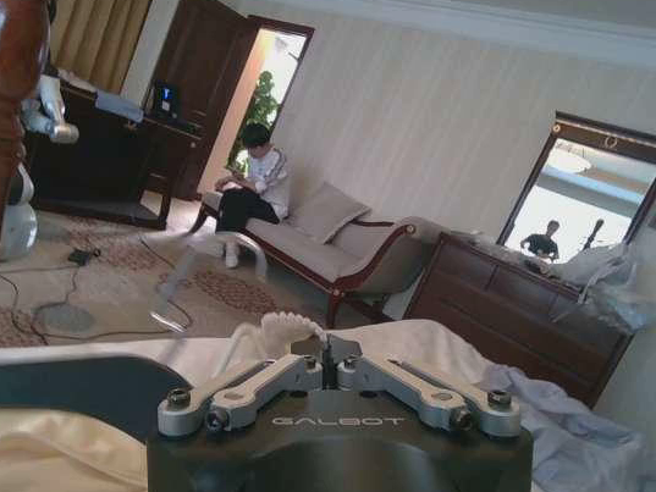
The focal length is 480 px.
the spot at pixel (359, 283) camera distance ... 3.106 meters
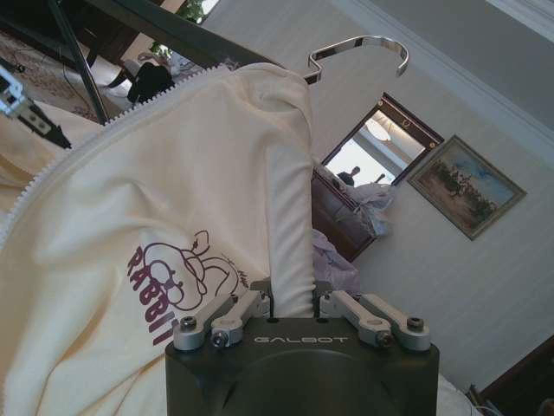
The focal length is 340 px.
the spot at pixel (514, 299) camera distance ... 2.946 meters
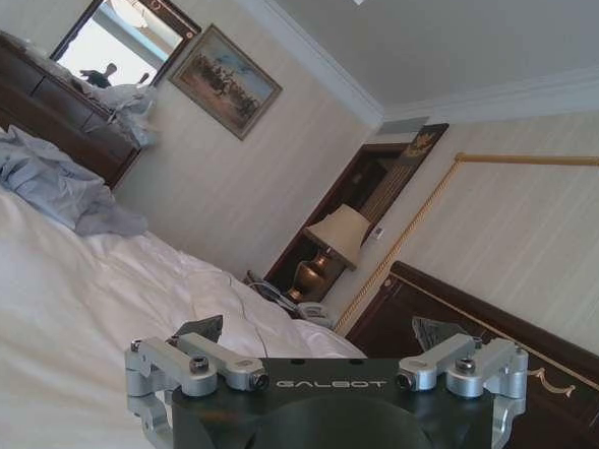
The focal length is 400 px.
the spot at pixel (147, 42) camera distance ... 3.234 meters
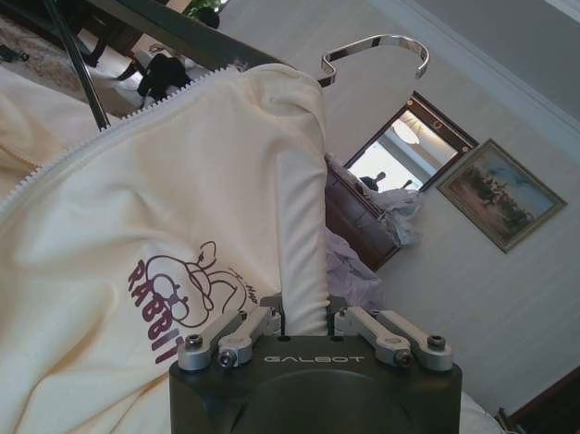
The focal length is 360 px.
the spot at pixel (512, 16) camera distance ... 2.571 meters
